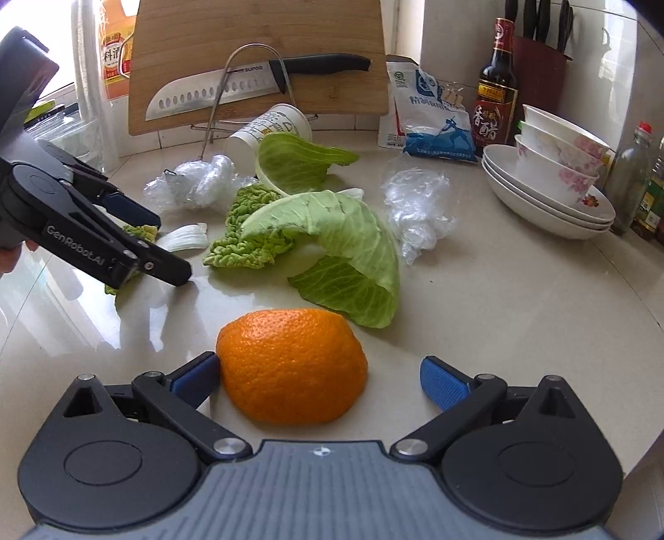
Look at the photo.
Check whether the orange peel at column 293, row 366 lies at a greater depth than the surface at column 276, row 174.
nope
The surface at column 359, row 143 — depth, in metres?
about 0.416 m
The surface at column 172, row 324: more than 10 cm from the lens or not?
yep
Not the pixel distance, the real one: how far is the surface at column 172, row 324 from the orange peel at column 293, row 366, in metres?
about 0.093 m
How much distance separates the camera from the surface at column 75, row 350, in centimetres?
about 15.1 cm
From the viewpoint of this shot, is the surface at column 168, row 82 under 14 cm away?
nope
